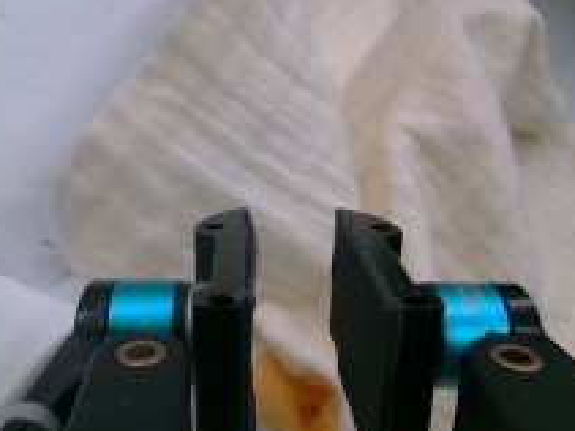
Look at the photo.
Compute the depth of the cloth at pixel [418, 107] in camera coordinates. Around 22 centimetres.
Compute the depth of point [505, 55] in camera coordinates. Around 25 centimetres.
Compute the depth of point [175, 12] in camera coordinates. Around 20 centimetres.
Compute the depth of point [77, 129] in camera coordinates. Around 16 centimetres.
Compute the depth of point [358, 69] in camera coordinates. Around 22 centimetres.
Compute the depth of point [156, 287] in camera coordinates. Around 8 centimetres.
